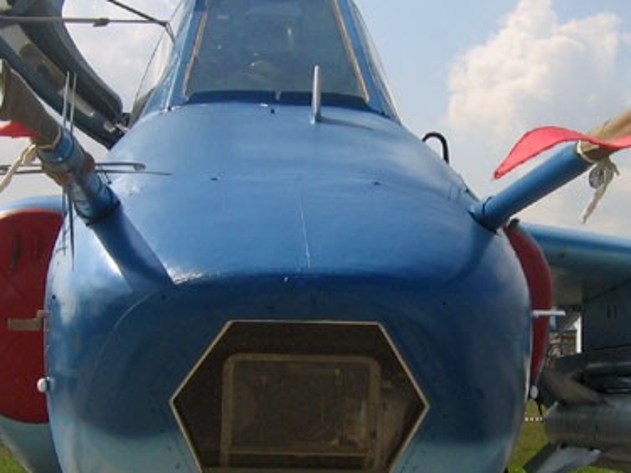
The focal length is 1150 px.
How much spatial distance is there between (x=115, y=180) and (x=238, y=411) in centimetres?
117

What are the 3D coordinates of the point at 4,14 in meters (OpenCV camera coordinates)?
(-1.94, -1.39, 7.12)

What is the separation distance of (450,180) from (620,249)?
142 inches

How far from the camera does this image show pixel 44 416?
5.40 meters

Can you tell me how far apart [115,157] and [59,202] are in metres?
0.94

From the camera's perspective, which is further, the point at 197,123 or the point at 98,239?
the point at 197,123

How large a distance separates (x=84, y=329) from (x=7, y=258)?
2043mm

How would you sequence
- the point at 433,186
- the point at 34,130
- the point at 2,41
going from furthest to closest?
the point at 2,41
the point at 433,186
the point at 34,130

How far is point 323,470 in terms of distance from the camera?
3.37m

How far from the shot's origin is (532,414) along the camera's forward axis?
119ft

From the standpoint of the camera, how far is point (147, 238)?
3.52m

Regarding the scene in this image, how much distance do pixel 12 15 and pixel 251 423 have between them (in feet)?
14.5

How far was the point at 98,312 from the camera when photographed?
343 cm

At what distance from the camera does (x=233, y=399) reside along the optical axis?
332cm

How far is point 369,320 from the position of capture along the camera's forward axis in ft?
10.6

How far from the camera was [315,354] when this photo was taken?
129 inches

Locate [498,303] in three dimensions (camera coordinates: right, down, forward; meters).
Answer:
(0.56, 0.21, 3.61)

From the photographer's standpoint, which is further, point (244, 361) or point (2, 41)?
point (2, 41)

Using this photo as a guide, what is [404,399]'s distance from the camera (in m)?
3.35

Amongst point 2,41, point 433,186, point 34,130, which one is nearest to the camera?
point 34,130

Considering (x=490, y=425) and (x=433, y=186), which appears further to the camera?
(x=433, y=186)

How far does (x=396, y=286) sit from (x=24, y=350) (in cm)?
268

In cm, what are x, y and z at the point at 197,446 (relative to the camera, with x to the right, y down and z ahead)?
(-34, 62, 333)
